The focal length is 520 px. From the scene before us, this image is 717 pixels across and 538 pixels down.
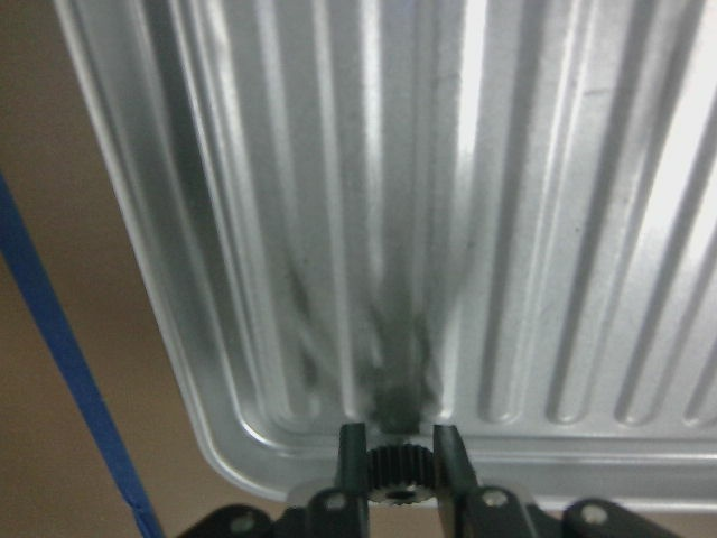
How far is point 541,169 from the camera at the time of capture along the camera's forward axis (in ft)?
0.381

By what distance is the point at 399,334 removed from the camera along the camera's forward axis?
14.5 cm

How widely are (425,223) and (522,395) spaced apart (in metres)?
0.065

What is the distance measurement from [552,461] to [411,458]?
53mm

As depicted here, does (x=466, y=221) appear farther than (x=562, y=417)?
No

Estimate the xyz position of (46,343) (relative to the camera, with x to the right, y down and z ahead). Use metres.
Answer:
(-0.095, 0.022, 0.156)

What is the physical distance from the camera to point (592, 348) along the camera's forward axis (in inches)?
5.63

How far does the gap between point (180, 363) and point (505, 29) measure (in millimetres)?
111

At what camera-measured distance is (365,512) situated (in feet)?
0.375

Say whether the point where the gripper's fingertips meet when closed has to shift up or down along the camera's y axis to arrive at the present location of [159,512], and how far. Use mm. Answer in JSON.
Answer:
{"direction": "down", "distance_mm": 38}

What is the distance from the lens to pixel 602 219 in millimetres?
122

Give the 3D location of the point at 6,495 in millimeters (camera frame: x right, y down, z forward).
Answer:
(-140, 90, 204)

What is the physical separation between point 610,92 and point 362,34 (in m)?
0.052

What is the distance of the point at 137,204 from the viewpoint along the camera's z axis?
4.56 inches

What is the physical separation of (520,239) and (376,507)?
0.402 ft

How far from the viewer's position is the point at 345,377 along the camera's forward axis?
0.155 m

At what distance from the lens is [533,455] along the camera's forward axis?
0.168 meters

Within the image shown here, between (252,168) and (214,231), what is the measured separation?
0.066 ft

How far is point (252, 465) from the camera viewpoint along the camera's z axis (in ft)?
0.552

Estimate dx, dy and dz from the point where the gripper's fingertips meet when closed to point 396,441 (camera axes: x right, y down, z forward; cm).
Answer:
(0.0, -0.2, 0.8)

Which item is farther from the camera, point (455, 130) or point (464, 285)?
point (464, 285)

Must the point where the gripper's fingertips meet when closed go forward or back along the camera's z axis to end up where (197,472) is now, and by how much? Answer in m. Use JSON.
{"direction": "forward", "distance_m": 0.027}

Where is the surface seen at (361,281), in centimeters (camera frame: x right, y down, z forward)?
(0.0, 0.3, 13.6)

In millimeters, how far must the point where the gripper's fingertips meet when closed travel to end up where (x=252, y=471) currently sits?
48

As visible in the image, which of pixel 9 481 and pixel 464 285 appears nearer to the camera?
pixel 464 285

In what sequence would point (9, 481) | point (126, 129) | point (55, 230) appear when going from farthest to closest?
1. point (9, 481)
2. point (55, 230)
3. point (126, 129)

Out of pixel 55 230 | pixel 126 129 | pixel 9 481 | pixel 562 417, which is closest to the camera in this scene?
pixel 126 129
